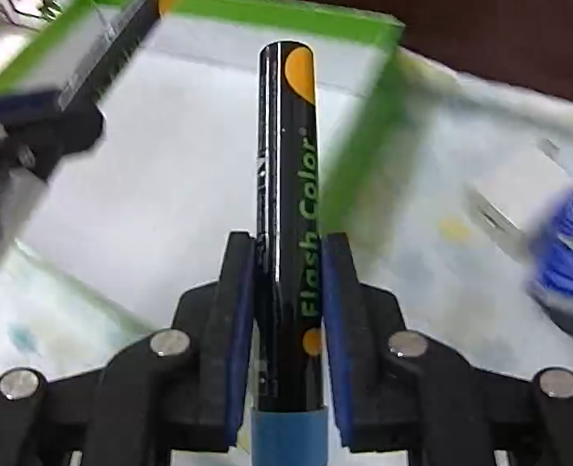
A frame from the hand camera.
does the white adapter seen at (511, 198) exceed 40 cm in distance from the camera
no
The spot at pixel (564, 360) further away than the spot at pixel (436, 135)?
no
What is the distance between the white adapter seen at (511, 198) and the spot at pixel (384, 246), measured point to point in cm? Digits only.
7.2
